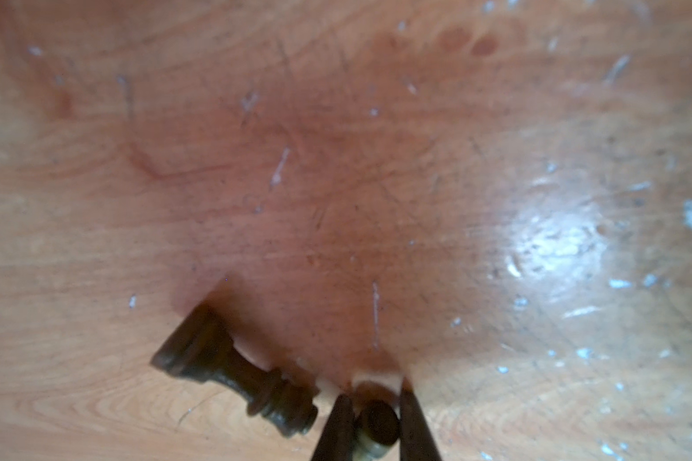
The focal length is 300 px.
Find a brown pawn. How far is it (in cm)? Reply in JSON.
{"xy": [197, 354], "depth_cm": 7.8}
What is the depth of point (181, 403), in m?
0.111
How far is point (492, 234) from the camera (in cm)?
6.6
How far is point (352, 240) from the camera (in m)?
0.071
